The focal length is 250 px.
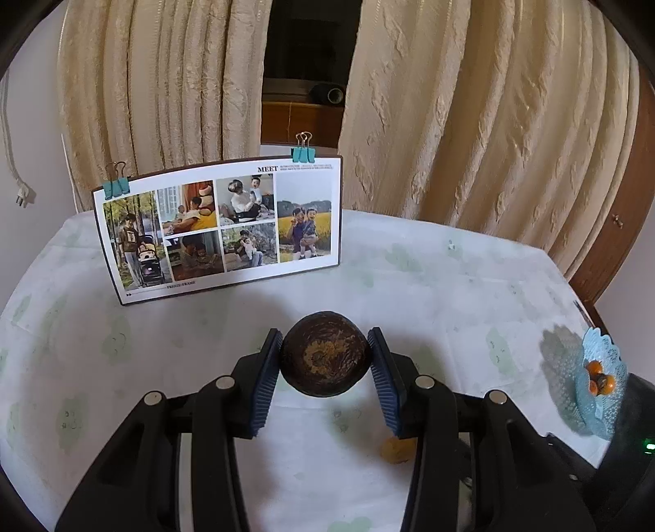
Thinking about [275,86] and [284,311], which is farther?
[275,86]

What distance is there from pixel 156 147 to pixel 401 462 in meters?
0.718

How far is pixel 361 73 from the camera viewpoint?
1.319 ft

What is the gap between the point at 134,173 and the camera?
477mm

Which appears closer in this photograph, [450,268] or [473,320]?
[473,320]

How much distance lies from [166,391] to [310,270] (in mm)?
223

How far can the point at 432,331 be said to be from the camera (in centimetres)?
27.2

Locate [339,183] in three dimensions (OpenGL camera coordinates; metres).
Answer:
(0.017, 0.102, -0.287)

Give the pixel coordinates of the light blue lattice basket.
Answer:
(596, 389)

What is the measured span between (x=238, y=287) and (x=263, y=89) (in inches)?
23.03

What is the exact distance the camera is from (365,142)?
539 millimetres

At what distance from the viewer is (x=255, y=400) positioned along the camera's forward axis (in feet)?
0.227

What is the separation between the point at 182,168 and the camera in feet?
0.687

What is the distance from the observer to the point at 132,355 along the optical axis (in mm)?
192

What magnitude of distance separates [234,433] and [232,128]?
1.767 ft

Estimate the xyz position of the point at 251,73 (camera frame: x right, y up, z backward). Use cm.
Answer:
(-15.2, 40.3, -38.2)

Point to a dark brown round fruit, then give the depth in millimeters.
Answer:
(324, 353), 104 millimeters

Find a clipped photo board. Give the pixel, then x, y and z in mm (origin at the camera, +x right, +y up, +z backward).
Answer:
(221,229), at (-112, 43, -253)

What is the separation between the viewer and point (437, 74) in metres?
0.359

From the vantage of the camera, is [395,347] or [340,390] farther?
[395,347]
